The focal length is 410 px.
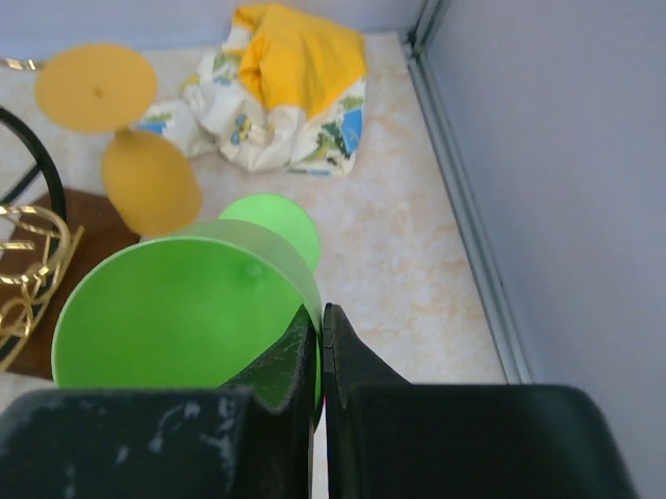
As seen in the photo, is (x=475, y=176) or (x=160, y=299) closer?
(x=160, y=299)

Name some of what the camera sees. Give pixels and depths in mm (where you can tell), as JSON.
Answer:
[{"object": "crumpled rag", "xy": [286, 88], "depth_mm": 471}, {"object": "green wine glass", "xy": [177, 317]}]

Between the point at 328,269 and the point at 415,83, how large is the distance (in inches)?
13.07

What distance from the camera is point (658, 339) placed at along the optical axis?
36.3 centimetres

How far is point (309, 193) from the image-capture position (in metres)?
0.54

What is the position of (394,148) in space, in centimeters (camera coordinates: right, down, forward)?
(8.8, -14.9, 58.0)

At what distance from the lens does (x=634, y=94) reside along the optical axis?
0.35 m

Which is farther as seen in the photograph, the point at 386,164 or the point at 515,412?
the point at 386,164

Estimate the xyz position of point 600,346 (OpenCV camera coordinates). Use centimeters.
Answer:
(28.3, 9.9, 42.5)

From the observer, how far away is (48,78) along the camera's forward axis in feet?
0.86

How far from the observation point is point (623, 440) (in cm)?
41.8

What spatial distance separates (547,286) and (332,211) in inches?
11.08

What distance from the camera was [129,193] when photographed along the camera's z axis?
13.60 inches

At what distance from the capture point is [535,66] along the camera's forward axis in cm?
45.0

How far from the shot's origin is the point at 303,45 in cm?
49.4

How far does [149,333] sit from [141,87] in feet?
0.64

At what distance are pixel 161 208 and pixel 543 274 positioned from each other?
0.43 m

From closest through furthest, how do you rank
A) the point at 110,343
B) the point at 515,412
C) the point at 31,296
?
the point at 515,412 < the point at 110,343 < the point at 31,296
